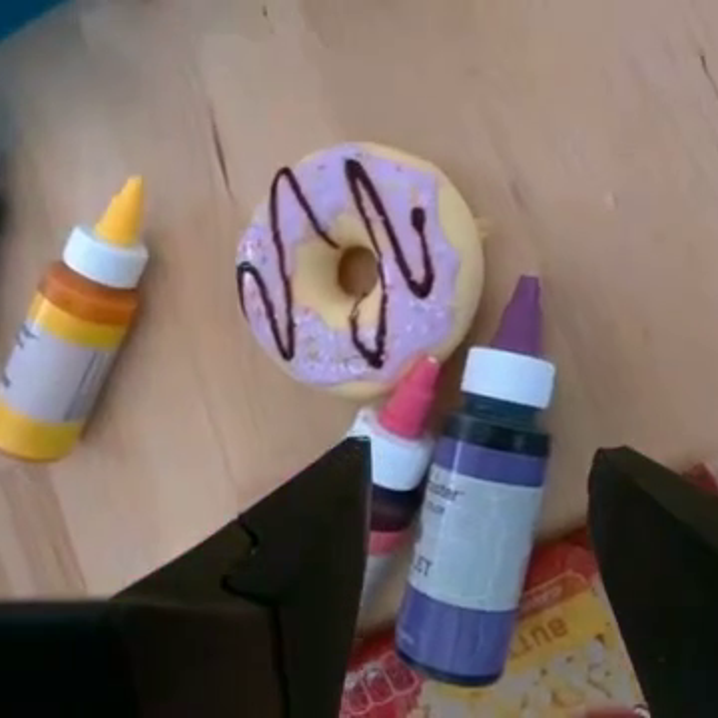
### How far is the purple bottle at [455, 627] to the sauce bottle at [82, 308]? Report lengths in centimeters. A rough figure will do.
17 cm.

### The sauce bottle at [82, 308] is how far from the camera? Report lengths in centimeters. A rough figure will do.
24 cm.

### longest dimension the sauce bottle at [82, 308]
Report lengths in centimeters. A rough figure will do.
12 cm.

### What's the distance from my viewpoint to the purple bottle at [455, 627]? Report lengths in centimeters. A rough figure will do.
18 cm.

